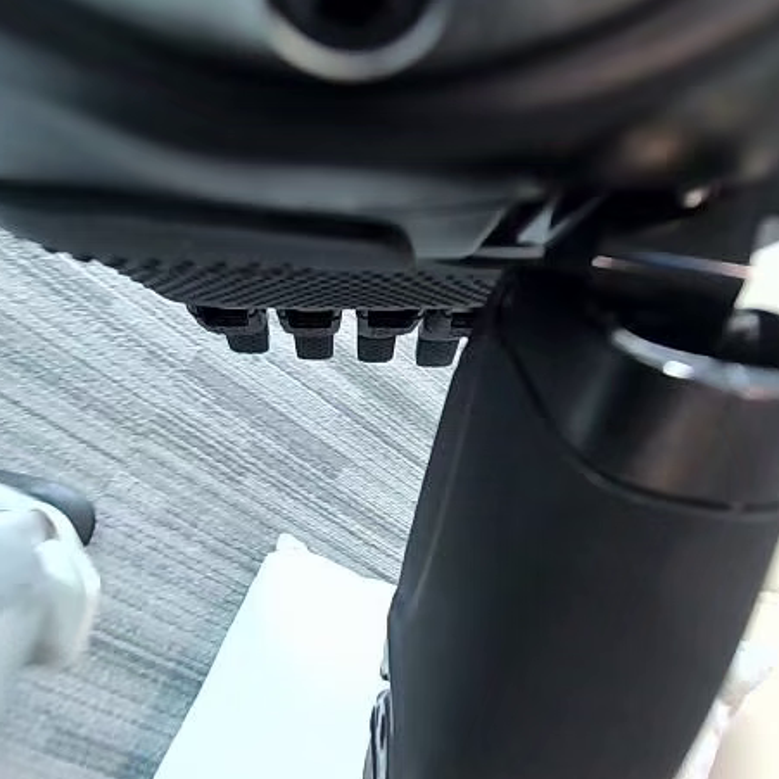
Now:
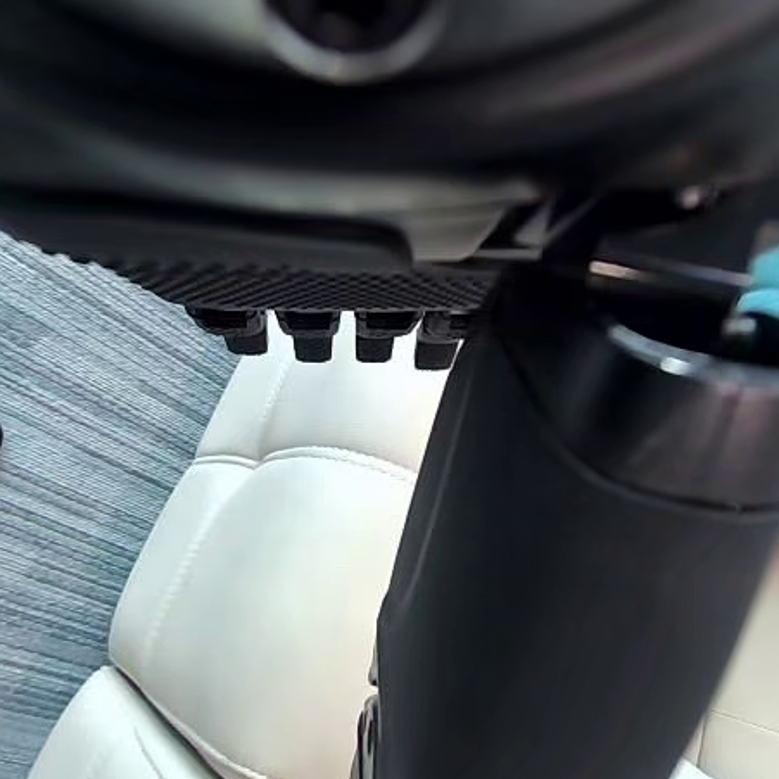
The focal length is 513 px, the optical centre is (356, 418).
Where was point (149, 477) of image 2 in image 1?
hidden
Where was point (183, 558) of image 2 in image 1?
hidden
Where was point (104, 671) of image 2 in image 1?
hidden
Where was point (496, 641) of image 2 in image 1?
on the gripper
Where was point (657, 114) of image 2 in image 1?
on the gripper
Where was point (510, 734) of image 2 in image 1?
on the gripper
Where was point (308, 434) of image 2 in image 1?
hidden
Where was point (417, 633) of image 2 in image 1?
on the gripper
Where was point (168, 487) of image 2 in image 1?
hidden
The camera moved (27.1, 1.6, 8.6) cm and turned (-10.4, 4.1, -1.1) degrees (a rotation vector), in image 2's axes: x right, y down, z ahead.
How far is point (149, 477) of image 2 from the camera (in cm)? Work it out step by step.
In image 1: hidden, so can't triangulate
Depth by eye ≈ 62.0 cm
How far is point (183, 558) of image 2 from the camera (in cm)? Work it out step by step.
In image 1: hidden, so can't triangulate
Depth by eye ≈ 42.5 cm
